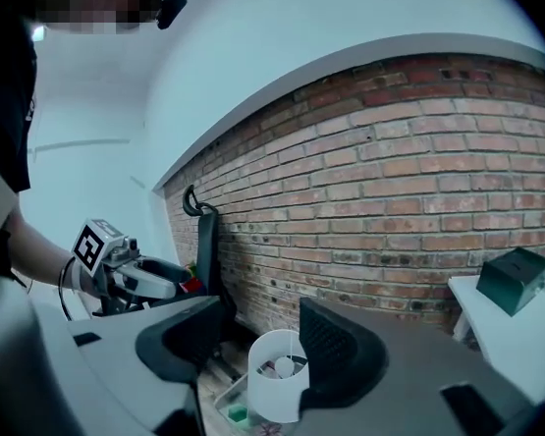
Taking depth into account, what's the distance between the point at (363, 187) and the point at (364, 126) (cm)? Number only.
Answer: 20
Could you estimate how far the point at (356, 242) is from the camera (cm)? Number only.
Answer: 49
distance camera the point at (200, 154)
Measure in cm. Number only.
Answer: 96
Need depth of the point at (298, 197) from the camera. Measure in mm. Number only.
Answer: 598
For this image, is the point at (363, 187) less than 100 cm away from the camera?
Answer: yes
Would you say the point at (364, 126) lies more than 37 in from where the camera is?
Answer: no
